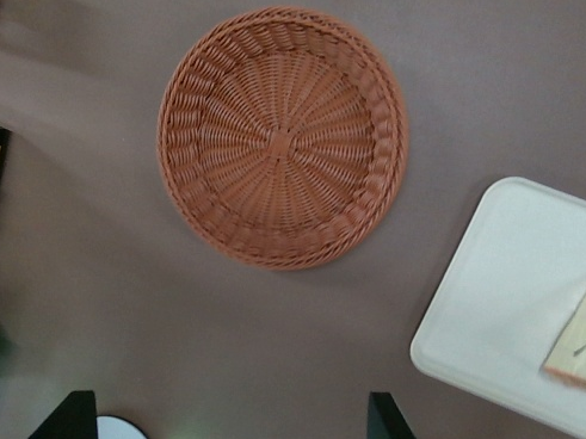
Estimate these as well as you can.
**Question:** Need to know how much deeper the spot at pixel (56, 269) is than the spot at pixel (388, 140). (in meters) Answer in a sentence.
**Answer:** In this image, the spot at pixel (56, 269) is behind the spot at pixel (388, 140) by roughly 0.148 m.

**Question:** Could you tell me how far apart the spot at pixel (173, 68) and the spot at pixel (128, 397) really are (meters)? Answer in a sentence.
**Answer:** The direct distance between the spot at pixel (173, 68) and the spot at pixel (128, 397) works out to 0.490 m.

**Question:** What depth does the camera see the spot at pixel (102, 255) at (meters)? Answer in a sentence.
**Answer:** The camera is separated from the spot at pixel (102, 255) by 0.658 m.

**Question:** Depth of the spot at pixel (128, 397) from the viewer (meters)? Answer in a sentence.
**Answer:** The picture puts the spot at pixel (128, 397) at a depth of 0.690 m.

